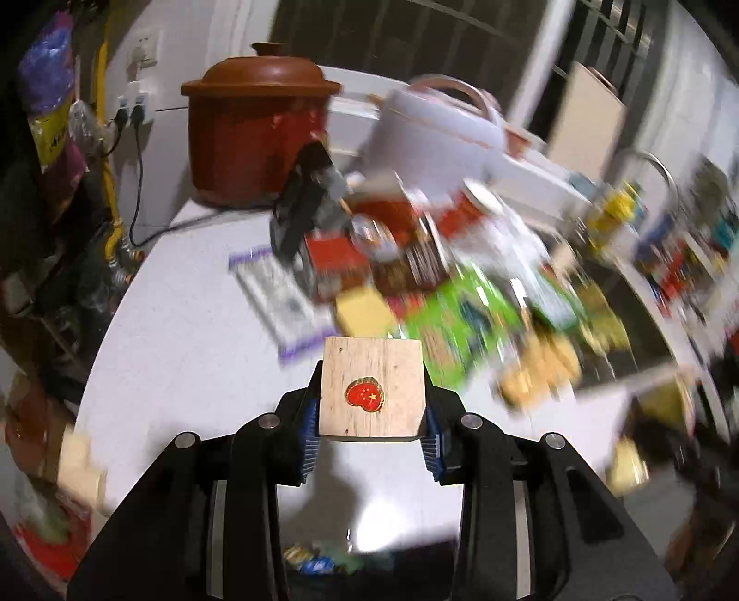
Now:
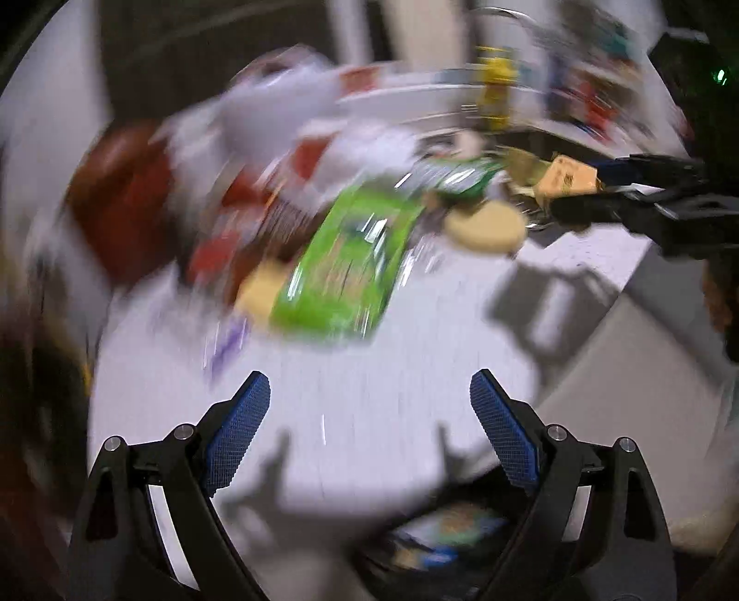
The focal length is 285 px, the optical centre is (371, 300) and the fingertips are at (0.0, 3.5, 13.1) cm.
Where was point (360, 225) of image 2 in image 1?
[472, 309]
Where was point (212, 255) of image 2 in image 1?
[332, 250]
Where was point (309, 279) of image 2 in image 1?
[415, 332]
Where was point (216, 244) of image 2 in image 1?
[341, 241]
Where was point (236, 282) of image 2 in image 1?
[340, 289]
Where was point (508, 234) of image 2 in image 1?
[562, 378]
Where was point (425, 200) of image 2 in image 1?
[523, 314]
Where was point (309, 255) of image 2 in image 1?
[425, 311]
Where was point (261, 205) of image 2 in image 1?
[399, 233]
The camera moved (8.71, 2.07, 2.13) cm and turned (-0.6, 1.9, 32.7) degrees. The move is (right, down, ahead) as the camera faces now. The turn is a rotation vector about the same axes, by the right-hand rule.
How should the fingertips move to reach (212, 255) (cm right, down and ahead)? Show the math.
Match in image 1: (332, 250)
Lens distortion: too large to triangulate
Depth by eye ≈ 23.1 cm
Right of the camera ≈ -14.7 cm
Down from the camera ≈ -4.1 cm
Offset = (right, down, depth) - fingertips = (-14.7, -4.1, 23.1) - (0.0, 3.5, 13.1) = (-14.7, -7.6, 10.0) cm
Would the fingertips close on that exact spot? no
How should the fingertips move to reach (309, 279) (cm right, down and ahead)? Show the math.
Match in image 1: (415, 332)
Lens distortion: small
Corrected for the turn = (415, 332) rotated by (0.6, -1.9, -32.7) degrees = (415, 303)
Parallax in x = 415 - 309 = 106 px
Pixels from centre = 415 - 371 = 44 px
Depth = (focal length · move right - pixels from centre · move ahead) / parallax = (285 · 8.71 - 44 · 2.13) / 106 = (2482.35 - 93.72) / 106 = 2388.63 / 106 = 22.5 cm
Right of the camera = (x - centre x) · depth / focal length = (309 - 371) · 22.5 / 285 = -4.9 cm
Down from the camera = (y - centre y) · depth / focal length = (279 - 300) · 22.5 / 285 = -1.7 cm
Offset = (right, down, depth) - fingertips = (-4.9, -1.7, 22.5) - (0.0, 3.5, 13.1) = (-4.9, -5.2, 9.4) cm
Would the fingertips close on that exact spot? no
